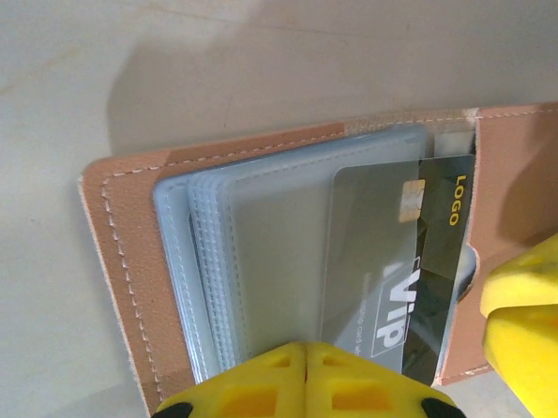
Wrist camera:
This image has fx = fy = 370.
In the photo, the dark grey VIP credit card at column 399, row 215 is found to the right of the gripper.
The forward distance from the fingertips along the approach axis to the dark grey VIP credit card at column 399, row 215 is 1.5 centimeters.
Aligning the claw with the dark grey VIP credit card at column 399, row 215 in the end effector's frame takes 2.3 centimeters right and 3.4 centimeters up.
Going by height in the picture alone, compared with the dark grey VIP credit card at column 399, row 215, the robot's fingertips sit lower.
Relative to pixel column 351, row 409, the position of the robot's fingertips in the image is higher.
